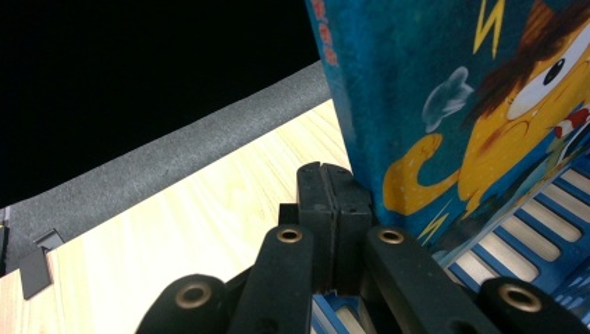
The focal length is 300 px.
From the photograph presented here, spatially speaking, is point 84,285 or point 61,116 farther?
point 61,116

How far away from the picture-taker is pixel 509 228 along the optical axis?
0.735 ft

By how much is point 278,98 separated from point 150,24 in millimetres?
607

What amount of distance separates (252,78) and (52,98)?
658mm

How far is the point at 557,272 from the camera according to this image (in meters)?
0.20

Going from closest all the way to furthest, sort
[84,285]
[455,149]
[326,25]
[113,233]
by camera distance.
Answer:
[326,25] < [455,149] < [84,285] < [113,233]

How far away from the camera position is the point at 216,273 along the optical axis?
239 mm

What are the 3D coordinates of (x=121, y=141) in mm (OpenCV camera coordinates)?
(-647, -95, 1126)

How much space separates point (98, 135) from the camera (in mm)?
1058

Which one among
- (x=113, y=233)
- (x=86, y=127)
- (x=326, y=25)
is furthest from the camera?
(x=86, y=127)

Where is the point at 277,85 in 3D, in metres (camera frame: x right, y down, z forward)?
(-0.079, -0.379, 1.413)

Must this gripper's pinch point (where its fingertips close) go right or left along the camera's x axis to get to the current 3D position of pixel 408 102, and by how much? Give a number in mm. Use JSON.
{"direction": "right", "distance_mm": 21}

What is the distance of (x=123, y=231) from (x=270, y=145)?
0.16 meters

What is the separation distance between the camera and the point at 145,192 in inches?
44.72

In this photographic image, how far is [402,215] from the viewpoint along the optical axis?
0.296ft

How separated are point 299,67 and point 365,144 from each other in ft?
4.40

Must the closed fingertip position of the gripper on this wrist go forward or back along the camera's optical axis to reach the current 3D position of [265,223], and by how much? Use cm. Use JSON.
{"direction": "forward", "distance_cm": 14.8}

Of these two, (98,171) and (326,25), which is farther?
(98,171)

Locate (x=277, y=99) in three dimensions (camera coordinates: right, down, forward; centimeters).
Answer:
(-7.5, -30.0, 135.3)

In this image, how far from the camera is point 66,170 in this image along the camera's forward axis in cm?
110.8

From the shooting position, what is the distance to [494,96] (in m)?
0.10

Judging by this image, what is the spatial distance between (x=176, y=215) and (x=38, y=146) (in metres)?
1.01

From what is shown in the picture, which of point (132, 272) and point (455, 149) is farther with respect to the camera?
point (132, 272)

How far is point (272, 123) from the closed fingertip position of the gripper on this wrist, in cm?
117.5

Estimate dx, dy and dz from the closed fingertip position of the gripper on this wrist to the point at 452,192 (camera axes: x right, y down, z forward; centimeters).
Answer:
(5.7, 0.4, 1.2)

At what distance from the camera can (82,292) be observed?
0.25 metres

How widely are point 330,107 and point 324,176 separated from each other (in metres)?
0.25
